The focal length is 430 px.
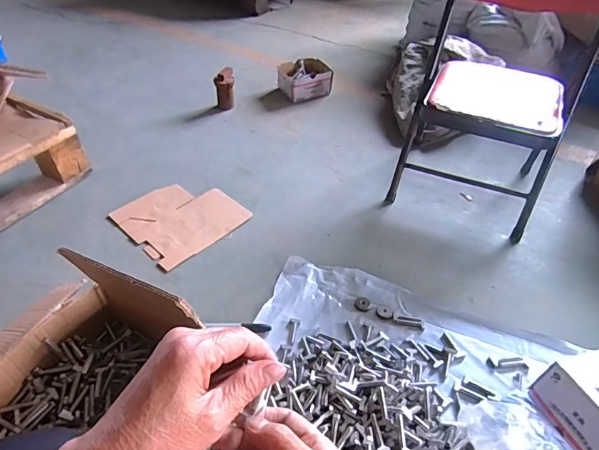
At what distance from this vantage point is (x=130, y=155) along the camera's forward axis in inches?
49.50

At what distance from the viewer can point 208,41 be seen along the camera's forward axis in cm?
190.6

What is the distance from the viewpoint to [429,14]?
63.88 inches

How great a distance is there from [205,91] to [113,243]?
762 millimetres

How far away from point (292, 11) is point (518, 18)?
1.268 meters

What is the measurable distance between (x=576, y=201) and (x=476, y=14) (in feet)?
2.571

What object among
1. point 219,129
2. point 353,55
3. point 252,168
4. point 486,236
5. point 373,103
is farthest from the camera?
point 353,55

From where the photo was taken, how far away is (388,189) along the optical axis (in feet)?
3.736

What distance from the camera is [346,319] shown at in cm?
84.9

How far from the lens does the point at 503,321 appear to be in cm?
85.8

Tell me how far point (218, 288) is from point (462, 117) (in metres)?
0.636

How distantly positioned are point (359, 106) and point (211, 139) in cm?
54.3

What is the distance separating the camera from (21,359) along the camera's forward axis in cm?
62.1

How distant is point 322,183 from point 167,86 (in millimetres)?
772

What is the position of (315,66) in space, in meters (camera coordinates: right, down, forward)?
(0.059, -0.595, 1.613)

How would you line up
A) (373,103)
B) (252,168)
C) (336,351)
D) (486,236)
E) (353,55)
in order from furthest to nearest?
1. (353,55)
2. (373,103)
3. (252,168)
4. (486,236)
5. (336,351)

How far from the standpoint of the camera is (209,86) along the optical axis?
1.560 meters

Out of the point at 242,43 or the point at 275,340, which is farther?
the point at 242,43

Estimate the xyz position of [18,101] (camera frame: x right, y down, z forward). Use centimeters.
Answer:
(-77.0, -34.0, 114.3)

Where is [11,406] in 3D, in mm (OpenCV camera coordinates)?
(-418, 263, 603)

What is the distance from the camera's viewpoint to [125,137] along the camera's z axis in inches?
52.29

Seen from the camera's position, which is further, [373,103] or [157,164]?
[373,103]

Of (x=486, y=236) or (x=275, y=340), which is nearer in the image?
(x=275, y=340)
